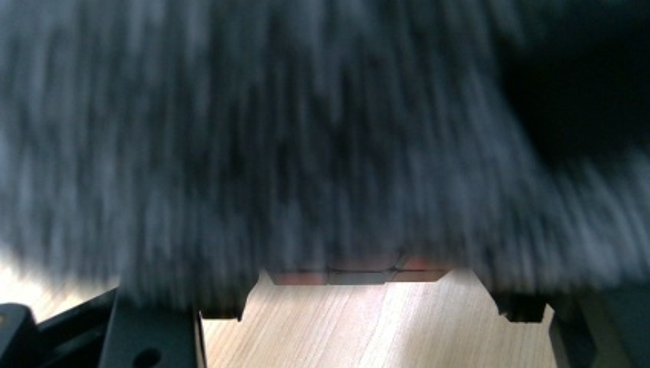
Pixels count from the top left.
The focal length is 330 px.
Operator: what is distance of pixel 503,246 to the camera
Robot: ~6.2 cm
Operator: what is distance of pixel 42,335 to the camera
Robot: ~6.4 cm
Operator: what is distance of pixel 633,289 to the camera
Robot: ~6.0 cm
Operator: what is distance of pixel 253,305 to the camera
Robot: ~21.7 cm
Operator: what is distance of pixel 112,223 to the camera
Robot: ~5.9 cm
Operator: what is distance of pixel 288,336 to the camera
Robot: ~19.5 cm
Operator: Let me know the depth of pixel 541,338.
Robot: ~15.0 cm
